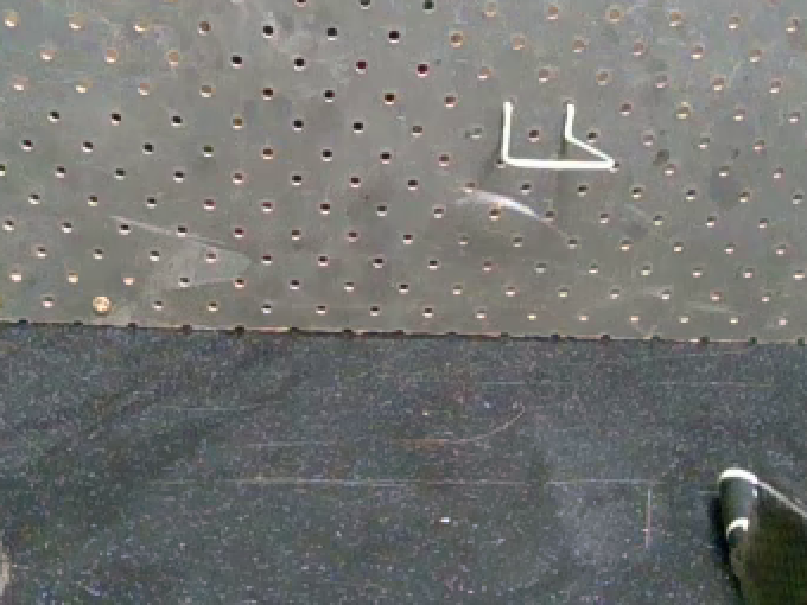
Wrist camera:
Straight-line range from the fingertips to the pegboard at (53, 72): 28 cm.
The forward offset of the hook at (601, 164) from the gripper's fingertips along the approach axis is 25 cm.
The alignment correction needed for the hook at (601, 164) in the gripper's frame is 10 cm to the right and 4 cm down.
